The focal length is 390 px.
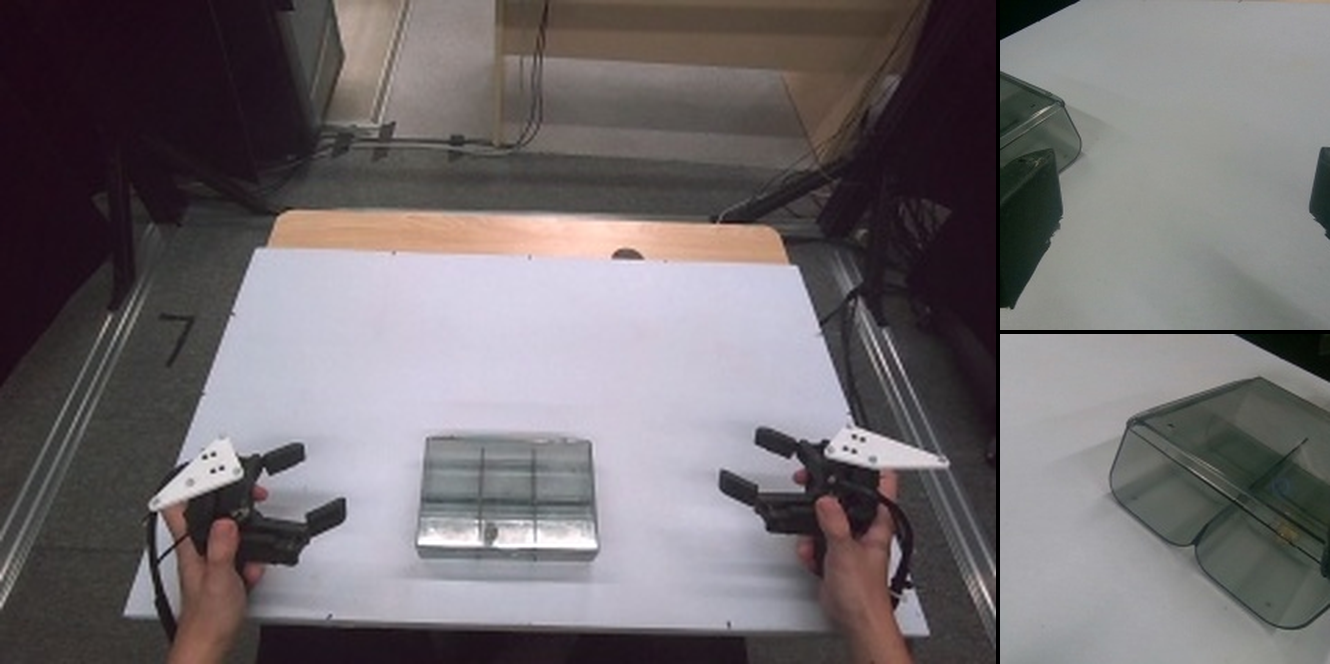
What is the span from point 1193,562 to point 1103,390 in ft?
0.607

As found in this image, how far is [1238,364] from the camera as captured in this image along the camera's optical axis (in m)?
0.550

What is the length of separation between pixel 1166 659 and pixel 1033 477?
118 mm

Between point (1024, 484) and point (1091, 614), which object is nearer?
point (1091, 614)

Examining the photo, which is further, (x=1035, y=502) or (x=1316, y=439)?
(x=1316, y=439)

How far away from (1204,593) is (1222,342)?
0.506 m

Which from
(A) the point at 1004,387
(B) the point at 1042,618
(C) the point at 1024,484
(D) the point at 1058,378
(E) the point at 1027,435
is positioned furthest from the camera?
(D) the point at 1058,378

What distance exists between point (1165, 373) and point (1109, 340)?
0.079 metres

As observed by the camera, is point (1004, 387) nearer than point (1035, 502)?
No

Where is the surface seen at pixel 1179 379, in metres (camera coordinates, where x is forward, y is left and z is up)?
(0.418, -0.014, 0.125)

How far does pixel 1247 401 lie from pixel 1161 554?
0.190 metres

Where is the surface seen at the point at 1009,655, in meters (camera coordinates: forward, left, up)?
(0.134, 0.055, -0.057)

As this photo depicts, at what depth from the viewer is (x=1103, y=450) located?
0.261 metres

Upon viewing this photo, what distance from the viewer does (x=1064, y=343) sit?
37.9 cm

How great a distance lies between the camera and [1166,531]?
0.695 feet

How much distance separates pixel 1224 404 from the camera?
0.309 m

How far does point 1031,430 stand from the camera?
9.63 inches

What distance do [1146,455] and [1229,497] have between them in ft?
0.150

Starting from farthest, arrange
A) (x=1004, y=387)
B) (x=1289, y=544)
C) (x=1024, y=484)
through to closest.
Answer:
1. (x=1004, y=387)
2. (x=1024, y=484)
3. (x=1289, y=544)

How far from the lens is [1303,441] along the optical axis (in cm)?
33.7

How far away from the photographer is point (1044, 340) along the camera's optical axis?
1.209 feet

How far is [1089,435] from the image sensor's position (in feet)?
0.876

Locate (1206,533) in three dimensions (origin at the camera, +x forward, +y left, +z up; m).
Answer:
(0.199, -0.019, -0.017)
